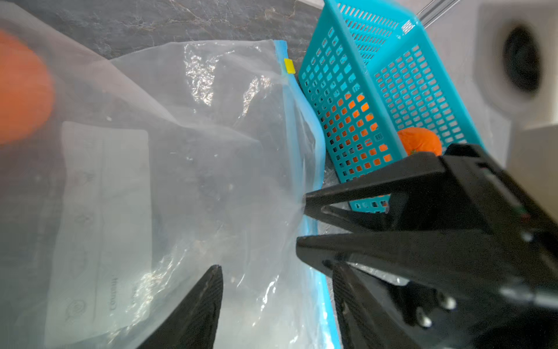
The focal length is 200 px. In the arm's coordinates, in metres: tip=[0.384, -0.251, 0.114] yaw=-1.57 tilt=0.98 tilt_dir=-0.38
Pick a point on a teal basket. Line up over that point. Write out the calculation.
Teal basket: pixel (365, 81)
Going straight down, the gripper lands at: (226, 269)
Error right in the image ≈ 0.085 m
Error up in the image ≈ 0.149 m
Image right, in the arm's axes = (cos(yaw), sin(yaw)) = (cos(-1.57), sin(-1.57)) = (0.001, -1.000)
Image up, in the arm's axes = (-sin(yaw), cos(yaw)) = (1.000, 0.001)
Move = error right * image right + error up * image up = 0.085 * (0.001, -1.000) + 0.149 * (1.000, 0.001) = (0.149, -0.085) m
Goal = tip + move = (0.384, -0.251) + (0.149, -0.085) = (0.533, -0.336) m
Distance to move = sqrt(0.149^2 + (-0.085)^2) = 0.172 m
Already lined up (within 0.02 m)? 0.172 >= 0.02, so no
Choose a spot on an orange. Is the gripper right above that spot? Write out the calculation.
Orange: pixel (419, 140)
Going straight down, the gripper lands at: (226, 269)
Error right in the image ≈ 0.247 m
Error up in the image ≈ 0.156 m
Image right, in the arm's axes = (cos(yaw), sin(yaw)) = (cos(-1.57), sin(-1.57)) = (0.001, -1.000)
Image up, in the arm's axes = (-sin(yaw), cos(yaw)) = (1.000, 0.001)
Move = error right * image right + error up * image up = 0.247 * (0.001, -1.000) + 0.156 * (1.000, 0.001) = (0.156, -0.247) m
Goal = tip + move = (0.384, -0.251) + (0.156, -0.247) = (0.540, -0.498) m
Distance to move = sqrt(0.156^2 + (-0.247)^2) = 0.292 m
Lined up (within 0.02 m)? 0.292 >= 0.02, so no
